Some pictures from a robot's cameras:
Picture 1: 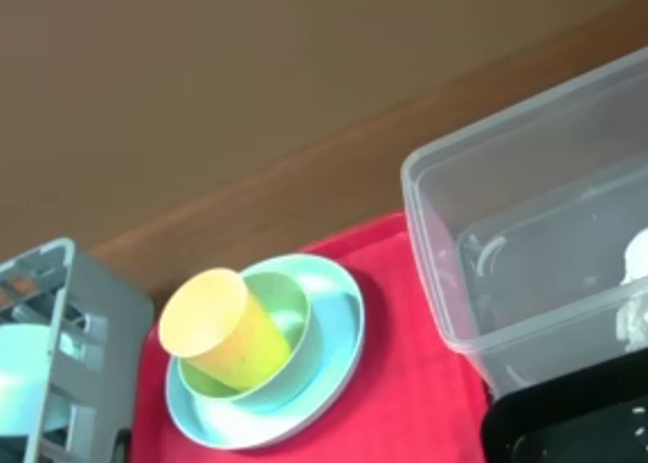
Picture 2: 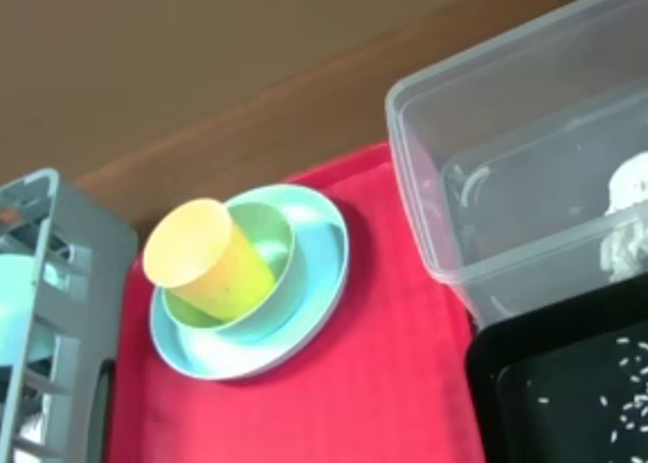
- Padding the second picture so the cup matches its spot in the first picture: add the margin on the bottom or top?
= top
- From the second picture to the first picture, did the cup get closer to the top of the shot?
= no
